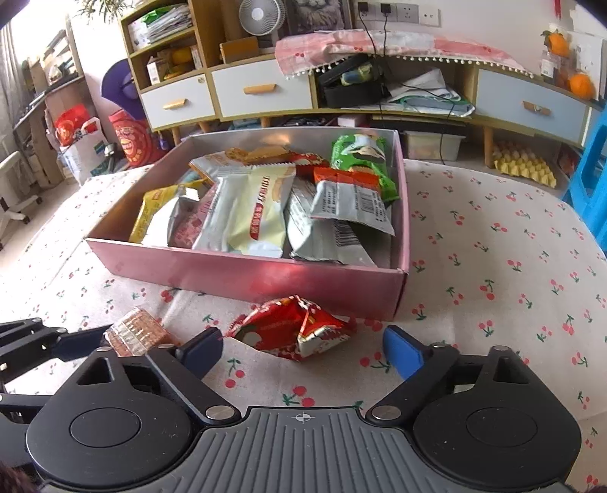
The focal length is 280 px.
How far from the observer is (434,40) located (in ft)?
2.031

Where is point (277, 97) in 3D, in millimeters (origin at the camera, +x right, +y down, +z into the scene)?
(-95, -568, 860)

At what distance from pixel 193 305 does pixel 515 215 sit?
29.5cm

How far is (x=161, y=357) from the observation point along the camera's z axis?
8.0 centimetres

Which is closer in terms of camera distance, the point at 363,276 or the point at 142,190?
the point at 363,276

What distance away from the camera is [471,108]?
675mm

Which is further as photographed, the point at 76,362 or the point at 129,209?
the point at 129,209

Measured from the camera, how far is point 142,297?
0.646 ft

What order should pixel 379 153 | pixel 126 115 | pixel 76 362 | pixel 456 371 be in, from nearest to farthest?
pixel 456 371
pixel 76 362
pixel 379 153
pixel 126 115

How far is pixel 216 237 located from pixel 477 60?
919 millimetres

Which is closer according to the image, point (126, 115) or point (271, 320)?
point (271, 320)

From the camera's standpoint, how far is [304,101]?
85.2 cm

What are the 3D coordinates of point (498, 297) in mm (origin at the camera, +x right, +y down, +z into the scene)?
(134, 25, 161)

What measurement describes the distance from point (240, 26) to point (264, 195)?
104.6cm

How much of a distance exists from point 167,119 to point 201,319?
1171 millimetres

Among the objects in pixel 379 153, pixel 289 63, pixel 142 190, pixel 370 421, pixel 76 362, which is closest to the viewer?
pixel 370 421

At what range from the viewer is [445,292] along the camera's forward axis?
17.2 centimetres

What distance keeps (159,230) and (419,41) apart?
0.919 meters

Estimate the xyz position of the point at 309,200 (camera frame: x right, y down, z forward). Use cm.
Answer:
(0.3, -4.0, 18.3)

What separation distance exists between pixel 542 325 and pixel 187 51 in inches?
54.17

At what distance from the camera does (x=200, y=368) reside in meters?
0.102

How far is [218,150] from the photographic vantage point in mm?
315

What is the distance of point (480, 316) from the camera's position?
0.509 feet
